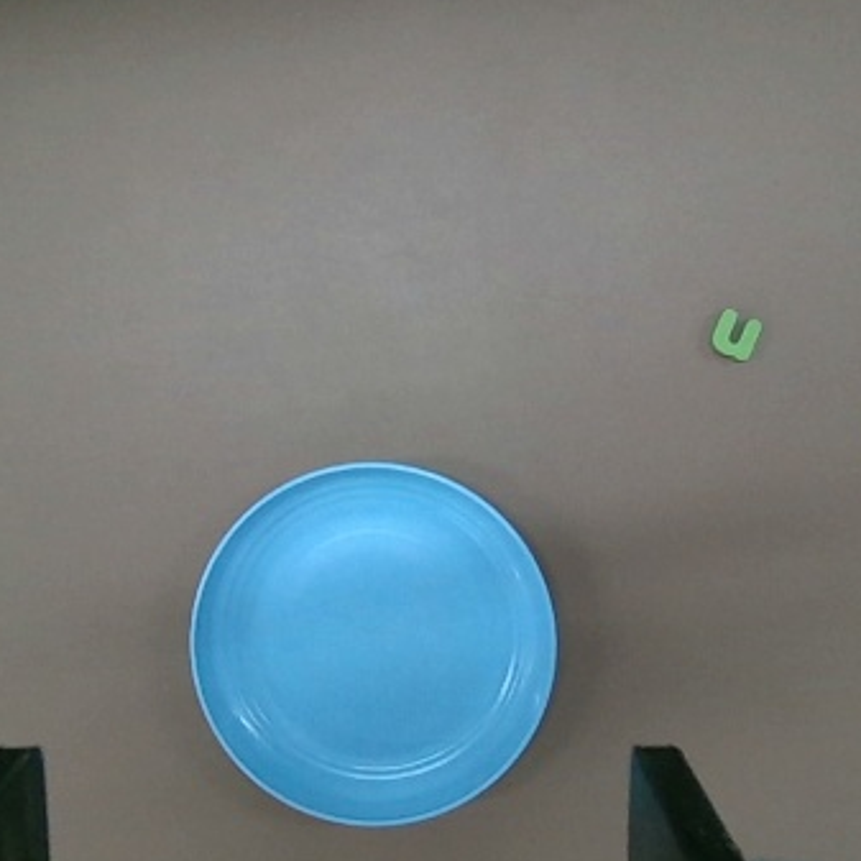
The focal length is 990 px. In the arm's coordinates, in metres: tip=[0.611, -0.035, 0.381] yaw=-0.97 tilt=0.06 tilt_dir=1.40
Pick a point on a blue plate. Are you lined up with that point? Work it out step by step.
Blue plate: pixel (371, 617)
Going straight down, the gripper lands at: (418, 476)
Offset right in the image ≈ -0.028 m
Offset up in the image ≈ -0.079 m
Image right, in the arm's axes = (cos(yaw), sin(yaw)) = (cos(-0.97), sin(-0.97)) = (0.565, -0.825)
Image up, in the arm's axes = (-sin(yaw), cos(yaw)) = (0.825, 0.565)
Move = offset right · image right + offset up · image up = -0.028 · (0.565, -0.825) + (-0.079) · (0.825, 0.565) = (-0.081, -0.022) m
New position = tip + move = (0.611, -0.035) + (-0.081, -0.022) = (0.530, -0.057) m
Length of the move = √((-0.081)² + (-0.022)²) = 0.084 m
Lined up (within 0.02 m)? 0.084 ≥ 0.02, so no
